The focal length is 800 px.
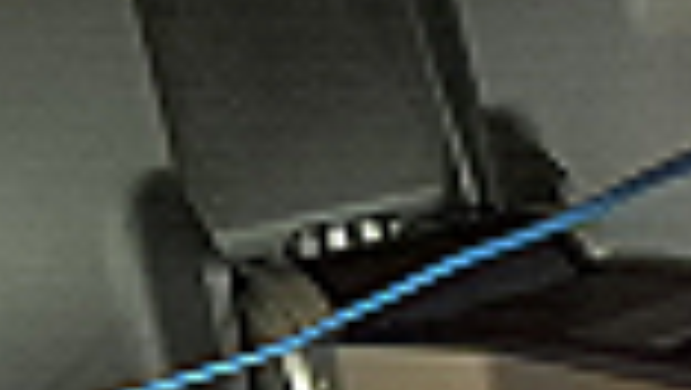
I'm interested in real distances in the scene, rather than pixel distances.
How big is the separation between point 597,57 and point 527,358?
0.339m

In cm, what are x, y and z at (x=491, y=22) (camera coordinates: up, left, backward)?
(10.3, -8.6, -50.0)

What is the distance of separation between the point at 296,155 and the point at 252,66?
5.7 cm

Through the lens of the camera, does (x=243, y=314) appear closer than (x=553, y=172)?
Yes

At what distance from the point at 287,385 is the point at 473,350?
0.100 meters

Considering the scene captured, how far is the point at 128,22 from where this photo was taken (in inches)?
15.87

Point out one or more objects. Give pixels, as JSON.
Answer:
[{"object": "thin blue cable", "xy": [199, 385]}]

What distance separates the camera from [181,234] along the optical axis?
372 mm

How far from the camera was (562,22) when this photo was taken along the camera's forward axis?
52.3 centimetres

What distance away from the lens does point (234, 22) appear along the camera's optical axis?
466 mm

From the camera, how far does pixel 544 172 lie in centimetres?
49.7

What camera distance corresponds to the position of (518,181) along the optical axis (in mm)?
488

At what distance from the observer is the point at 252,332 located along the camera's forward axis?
0.351m

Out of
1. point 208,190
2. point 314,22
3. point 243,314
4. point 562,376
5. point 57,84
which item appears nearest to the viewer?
point 562,376

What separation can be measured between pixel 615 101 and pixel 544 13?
0.074m

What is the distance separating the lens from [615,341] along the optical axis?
9.81 inches

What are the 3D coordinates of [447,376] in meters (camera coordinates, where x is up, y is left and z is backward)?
(-0.060, -0.033, -0.265)

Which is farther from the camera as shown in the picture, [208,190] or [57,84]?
[208,190]
